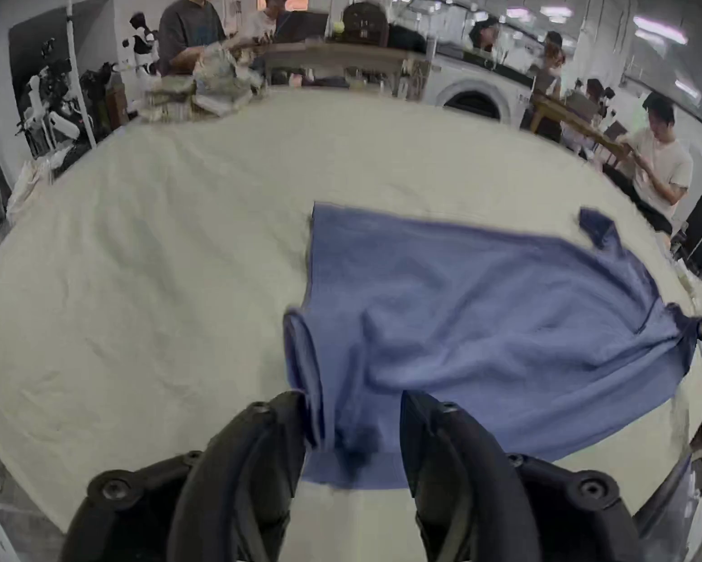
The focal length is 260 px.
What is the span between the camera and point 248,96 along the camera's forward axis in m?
0.533

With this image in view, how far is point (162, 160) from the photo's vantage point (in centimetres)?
32.7

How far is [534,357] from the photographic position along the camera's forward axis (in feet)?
0.590

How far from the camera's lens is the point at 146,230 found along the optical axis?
0.227m

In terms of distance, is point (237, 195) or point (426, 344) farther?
point (237, 195)

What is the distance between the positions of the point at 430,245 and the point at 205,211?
24.6cm

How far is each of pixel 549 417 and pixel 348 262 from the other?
0.725 ft

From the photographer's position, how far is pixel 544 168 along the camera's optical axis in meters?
0.517

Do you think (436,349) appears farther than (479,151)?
No

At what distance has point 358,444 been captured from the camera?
0.137m

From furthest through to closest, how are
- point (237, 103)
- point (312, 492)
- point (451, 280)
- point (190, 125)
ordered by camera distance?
point (237, 103)
point (190, 125)
point (451, 280)
point (312, 492)

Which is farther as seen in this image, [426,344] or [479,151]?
[479,151]

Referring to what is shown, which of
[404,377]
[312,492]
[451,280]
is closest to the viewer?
[312,492]

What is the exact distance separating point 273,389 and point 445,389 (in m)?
0.118

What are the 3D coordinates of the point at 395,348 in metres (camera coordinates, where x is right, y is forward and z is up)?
(0.031, 0.174, -0.047)

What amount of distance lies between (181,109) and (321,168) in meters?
0.502

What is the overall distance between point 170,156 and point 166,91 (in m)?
0.375

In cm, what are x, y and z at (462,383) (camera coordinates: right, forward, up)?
(8.2, 16.9, -7.5)

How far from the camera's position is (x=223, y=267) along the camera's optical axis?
21.0 centimetres

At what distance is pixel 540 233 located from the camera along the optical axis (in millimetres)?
309

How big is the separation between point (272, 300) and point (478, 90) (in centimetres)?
144.3

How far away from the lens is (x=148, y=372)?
14.3 centimetres

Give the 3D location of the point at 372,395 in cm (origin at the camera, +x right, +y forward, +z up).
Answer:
(1.4, 15.7, -7.5)
